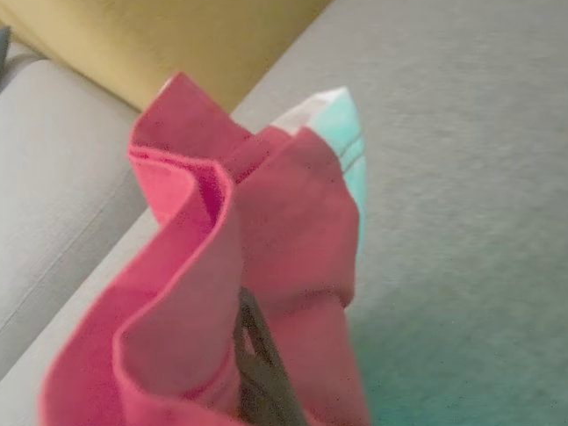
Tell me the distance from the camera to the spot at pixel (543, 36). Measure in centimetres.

20.7 cm.

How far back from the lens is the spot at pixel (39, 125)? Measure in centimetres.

71.9 cm.

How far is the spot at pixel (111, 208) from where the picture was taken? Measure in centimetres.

46.8 cm.

